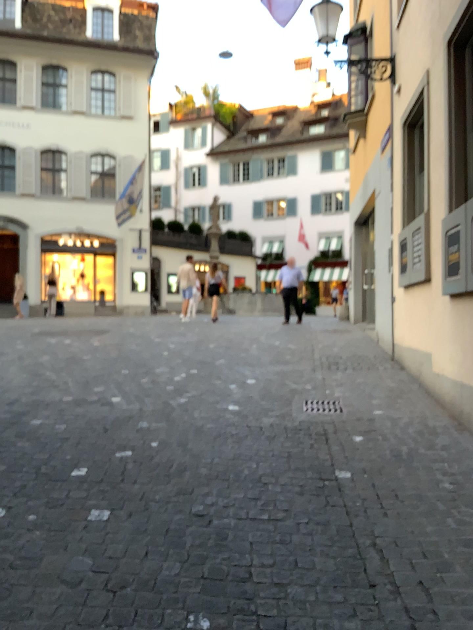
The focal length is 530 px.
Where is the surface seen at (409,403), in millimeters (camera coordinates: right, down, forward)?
(1629, 897, 4984)

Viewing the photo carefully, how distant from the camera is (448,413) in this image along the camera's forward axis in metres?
4.68

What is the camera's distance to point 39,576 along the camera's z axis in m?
2.24

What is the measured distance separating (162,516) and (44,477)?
0.88 meters

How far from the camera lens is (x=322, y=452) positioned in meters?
3.80

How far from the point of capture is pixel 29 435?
3.88 m

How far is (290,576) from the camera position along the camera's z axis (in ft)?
7.59

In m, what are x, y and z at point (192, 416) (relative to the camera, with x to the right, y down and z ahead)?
(-0.37, 0.91, 4.48)

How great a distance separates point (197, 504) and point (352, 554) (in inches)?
34.3

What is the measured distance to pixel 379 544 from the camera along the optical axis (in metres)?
2.59

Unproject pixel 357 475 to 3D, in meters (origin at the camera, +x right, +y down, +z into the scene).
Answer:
(0.78, 1.08, 3.42)

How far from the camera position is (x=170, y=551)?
2.45m

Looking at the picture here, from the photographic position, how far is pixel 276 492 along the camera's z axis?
3121 millimetres

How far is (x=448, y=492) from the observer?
3.14 meters

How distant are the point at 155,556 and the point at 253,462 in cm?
125
